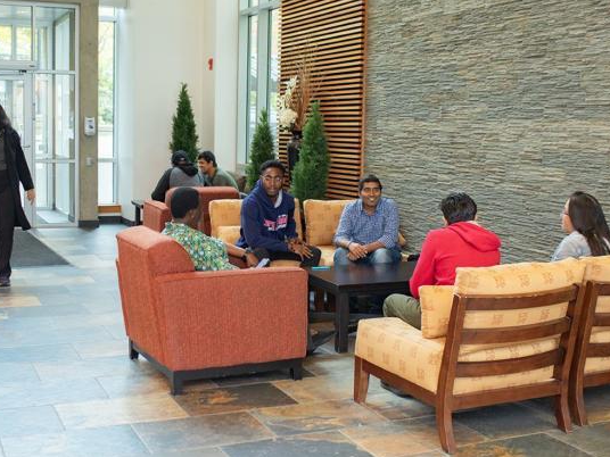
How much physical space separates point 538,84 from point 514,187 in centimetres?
80

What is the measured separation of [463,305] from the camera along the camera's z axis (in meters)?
4.53

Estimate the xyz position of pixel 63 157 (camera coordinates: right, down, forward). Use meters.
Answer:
(-3.82, -1.12, 14.38)

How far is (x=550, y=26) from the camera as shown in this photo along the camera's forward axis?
6756mm

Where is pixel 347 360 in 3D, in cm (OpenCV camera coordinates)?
(29, 91, 635)

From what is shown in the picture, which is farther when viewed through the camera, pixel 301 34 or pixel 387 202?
pixel 301 34

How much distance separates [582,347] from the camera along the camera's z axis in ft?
16.7

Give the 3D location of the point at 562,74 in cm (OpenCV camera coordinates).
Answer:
(183, -110, 665)

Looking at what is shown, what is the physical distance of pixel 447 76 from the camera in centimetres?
793

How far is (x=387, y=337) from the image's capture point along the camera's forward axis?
5076 millimetres

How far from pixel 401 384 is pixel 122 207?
35.5ft

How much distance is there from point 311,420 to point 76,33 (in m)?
10.4

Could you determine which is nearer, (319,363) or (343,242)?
(319,363)

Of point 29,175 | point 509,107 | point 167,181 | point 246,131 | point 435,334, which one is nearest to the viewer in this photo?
point 435,334

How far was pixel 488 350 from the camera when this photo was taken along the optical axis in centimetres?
474

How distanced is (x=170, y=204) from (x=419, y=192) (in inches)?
132

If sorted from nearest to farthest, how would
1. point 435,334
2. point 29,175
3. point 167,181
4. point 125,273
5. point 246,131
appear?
point 435,334
point 125,273
point 29,175
point 167,181
point 246,131

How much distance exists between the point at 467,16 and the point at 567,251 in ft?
9.37

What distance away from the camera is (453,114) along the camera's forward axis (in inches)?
310

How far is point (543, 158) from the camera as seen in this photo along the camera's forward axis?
6844mm

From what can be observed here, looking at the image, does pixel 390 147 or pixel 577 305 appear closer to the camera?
pixel 577 305

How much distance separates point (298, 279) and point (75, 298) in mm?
3432

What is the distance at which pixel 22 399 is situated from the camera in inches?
206
